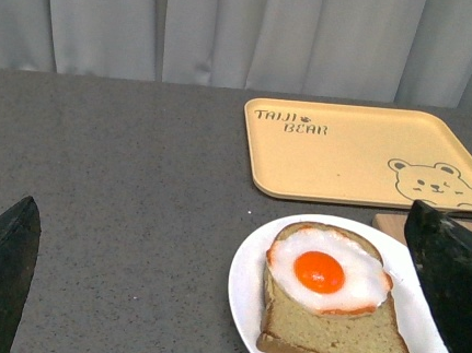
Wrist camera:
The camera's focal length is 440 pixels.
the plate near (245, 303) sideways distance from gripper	Right 5 centimeters.
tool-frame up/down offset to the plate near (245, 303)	Down 24 centimeters.
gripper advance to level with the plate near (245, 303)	17 centimeters.
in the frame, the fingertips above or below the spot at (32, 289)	Above.
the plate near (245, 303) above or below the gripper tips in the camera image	Below.
